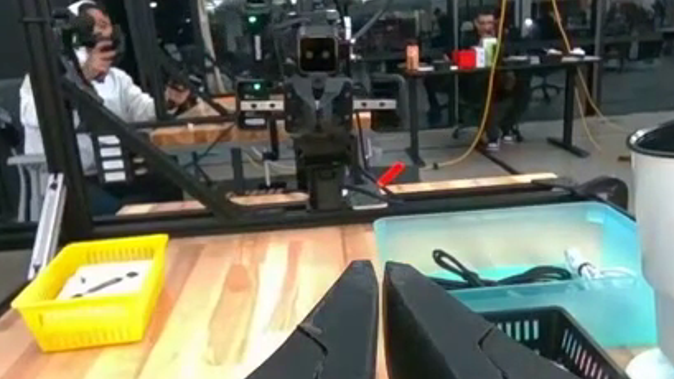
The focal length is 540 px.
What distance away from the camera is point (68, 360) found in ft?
1.54

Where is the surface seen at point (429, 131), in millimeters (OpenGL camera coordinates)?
(860, 545, -5021)

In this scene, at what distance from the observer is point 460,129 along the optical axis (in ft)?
15.93

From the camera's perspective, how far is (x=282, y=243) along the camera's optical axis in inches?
28.26

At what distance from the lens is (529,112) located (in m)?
4.96

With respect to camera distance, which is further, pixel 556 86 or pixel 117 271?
pixel 556 86

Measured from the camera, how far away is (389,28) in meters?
4.68

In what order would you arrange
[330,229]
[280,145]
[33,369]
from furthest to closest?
[280,145], [330,229], [33,369]

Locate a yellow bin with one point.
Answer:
(94,292)

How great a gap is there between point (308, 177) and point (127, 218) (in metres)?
0.29

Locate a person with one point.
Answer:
[83, 53]

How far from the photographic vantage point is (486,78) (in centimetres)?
452.8

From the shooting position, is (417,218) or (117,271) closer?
(117,271)

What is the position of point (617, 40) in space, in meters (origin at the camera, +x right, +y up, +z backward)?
(2.382, 1.267, -4.553)

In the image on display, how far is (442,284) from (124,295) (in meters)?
0.30

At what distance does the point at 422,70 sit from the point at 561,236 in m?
3.72

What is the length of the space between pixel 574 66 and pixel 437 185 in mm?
3833

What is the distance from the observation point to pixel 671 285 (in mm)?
324

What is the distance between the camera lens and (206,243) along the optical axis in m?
0.74
